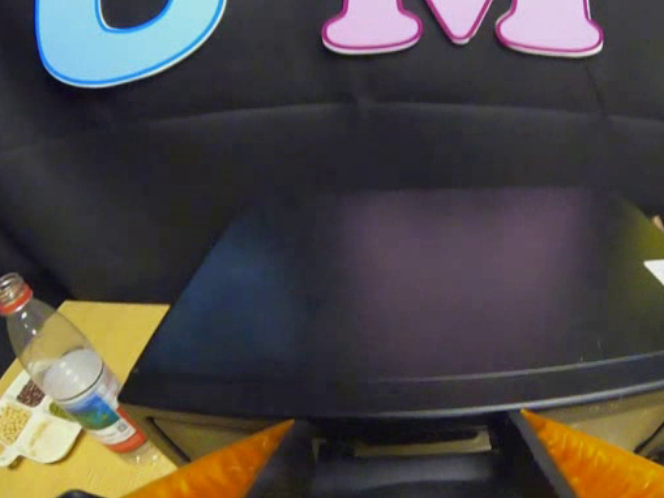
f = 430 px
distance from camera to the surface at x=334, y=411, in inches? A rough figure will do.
6 inches
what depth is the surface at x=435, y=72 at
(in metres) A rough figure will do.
0.47 metres
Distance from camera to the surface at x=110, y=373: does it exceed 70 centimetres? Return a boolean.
false
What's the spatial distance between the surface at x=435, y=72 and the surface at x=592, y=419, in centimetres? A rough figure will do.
46 centimetres
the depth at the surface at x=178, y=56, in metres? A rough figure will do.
0.47 metres
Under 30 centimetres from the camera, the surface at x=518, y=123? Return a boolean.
false
